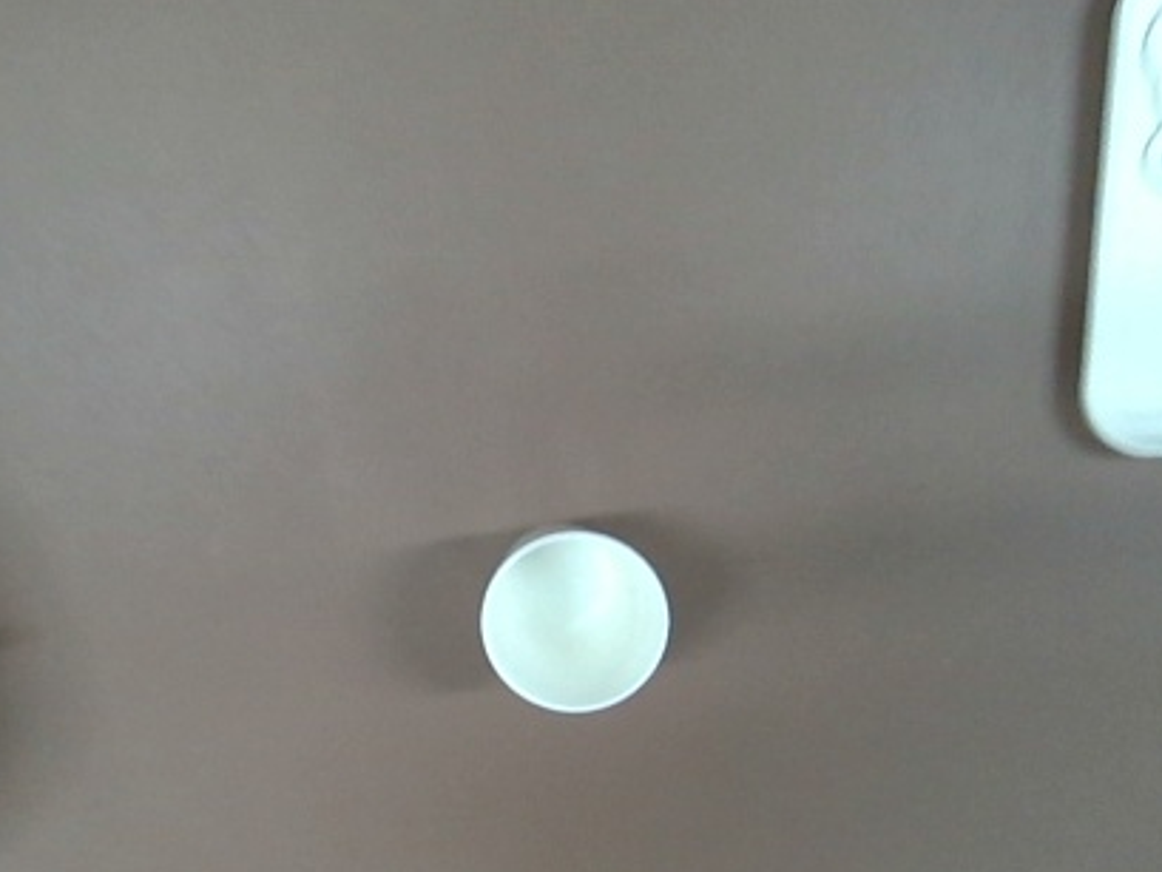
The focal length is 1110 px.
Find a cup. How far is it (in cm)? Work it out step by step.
Pixel: (578, 603)
Edge pixels: (492, 579), (657, 662)
Apparent span = sqrt((657 - 492)^2 + (662 - 579)^2) = 185 px
True span ≈ 8.5 cm
Distance = focal length * true span / apparent span = 1110 * 8.5 / 185 = 51.0 cm
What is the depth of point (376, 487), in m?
0.530
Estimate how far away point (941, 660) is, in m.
0.543
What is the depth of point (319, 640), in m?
0.548
